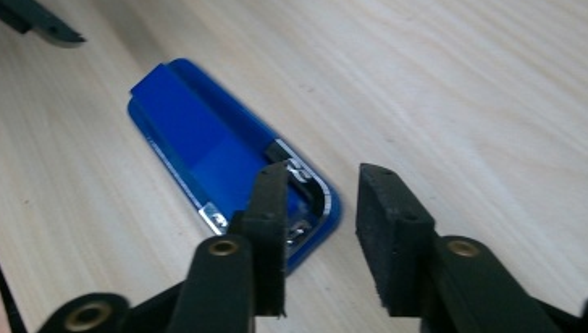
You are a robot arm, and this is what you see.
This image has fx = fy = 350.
Q1. Which one is deeper in the image, the point at column 495, row 210 or the point at column 236, row 8?
A1. It would be the point at column 236, row 8.

Q2. Which one is deeper in the image, the point at column 540, row 223 or the point at column 149, row 126?
A2. It would be the point at column 149, row 126.

Q3. Which one is deeper in the image, the point at column 167, row 13 or the point at column 548, row 164?
A3. It would be the point at column 167, row 13.

Q4. How much distance separates the camera from the point at column 270, row 143?
A4. That's 17.5 cm.

